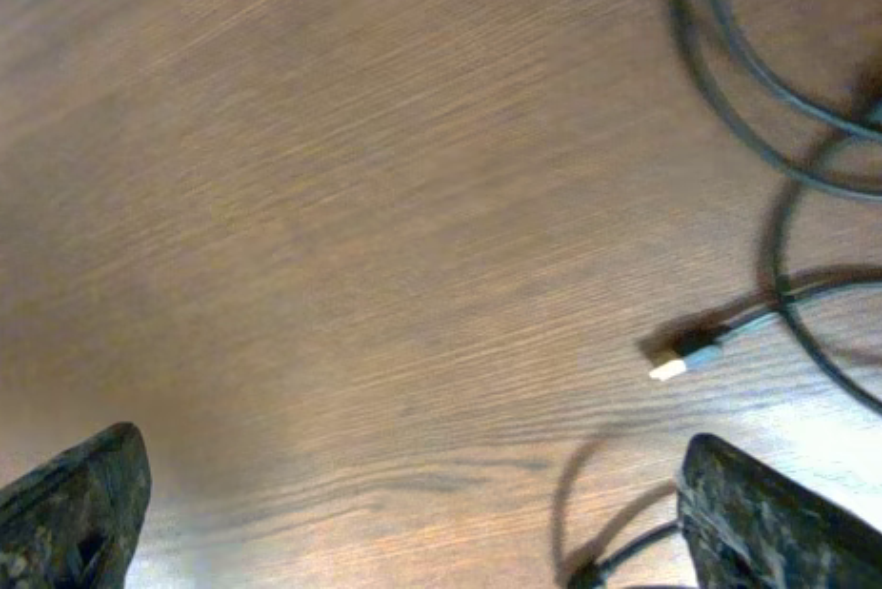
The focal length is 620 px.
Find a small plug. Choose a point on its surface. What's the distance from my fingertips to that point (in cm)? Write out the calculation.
Where the fingertips would meet: at (418, 470), depth ≈ 9.5 cm
Small plug: at (694, 349), depth ≈ 29.2 cm
Forward = object depth - fingertip depth = 29.2 - 9.5 = 19.7 cm
Right of the fingertips ≈ 13.0 cm
Down from the fingertips ≈ 1.6 cm
Total distance = sqrt(forward^2 + right^2 + down^2) = sqrt(19.7^2 + 13.0^2 + 1.6^2) = 23.7 cm
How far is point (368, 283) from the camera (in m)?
0.33
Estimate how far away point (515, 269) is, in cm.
31.3
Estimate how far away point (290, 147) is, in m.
0.34
